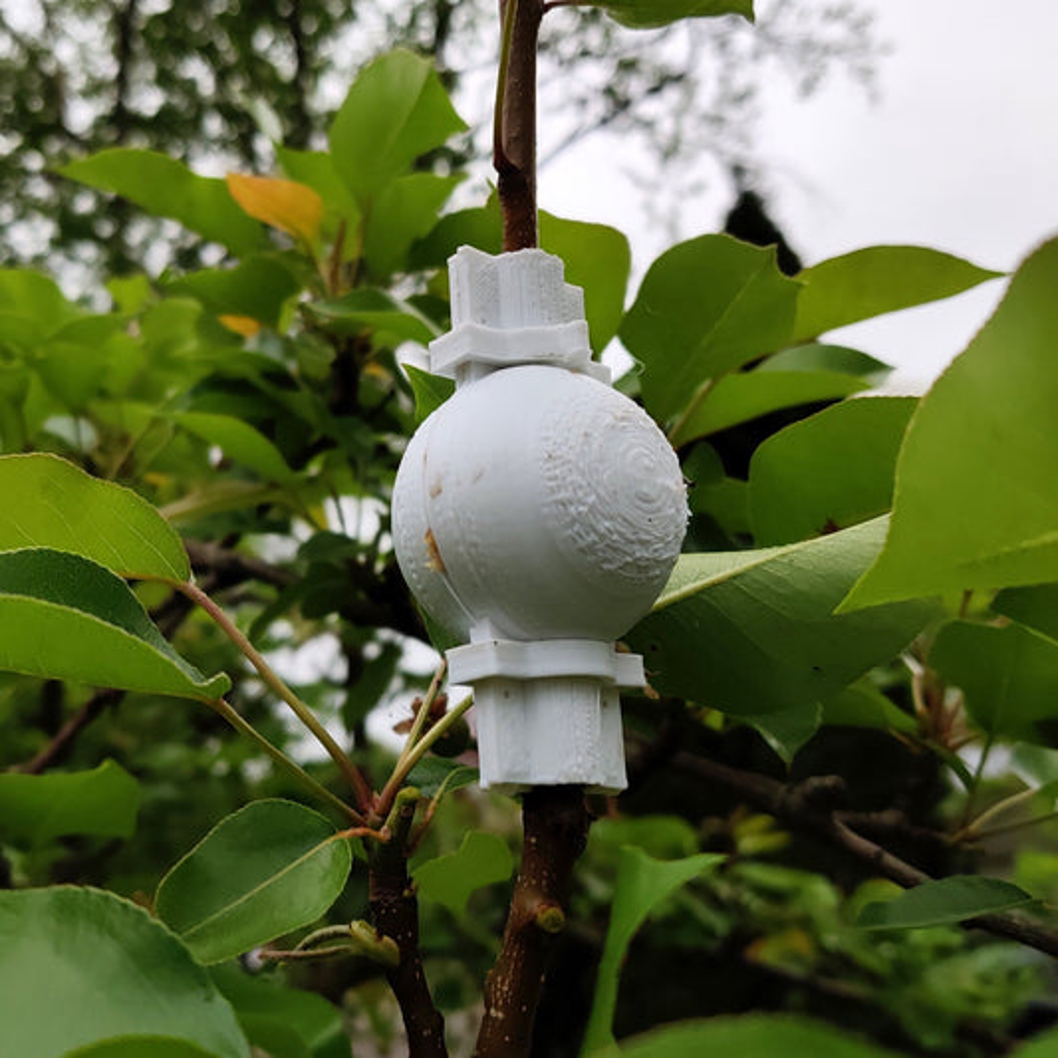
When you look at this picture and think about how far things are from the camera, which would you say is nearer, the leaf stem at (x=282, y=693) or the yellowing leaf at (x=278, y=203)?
leaf stem

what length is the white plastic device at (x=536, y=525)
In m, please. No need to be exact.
0.07

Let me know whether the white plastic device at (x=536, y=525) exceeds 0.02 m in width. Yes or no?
yes

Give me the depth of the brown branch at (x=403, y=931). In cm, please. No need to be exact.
24

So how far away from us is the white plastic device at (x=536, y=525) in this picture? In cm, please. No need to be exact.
23

